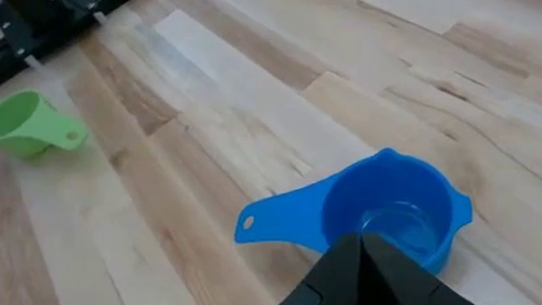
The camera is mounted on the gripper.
With the green cup @ x=24, y=127 as the reference, the medium blue cup @ x=389, y=197 lies to the right in the picture.
Looking at the image, the green cup @ x=24, y=127 is positioned relative to the medium blue cup @ x=389, y=197 in this vertical direction: up.
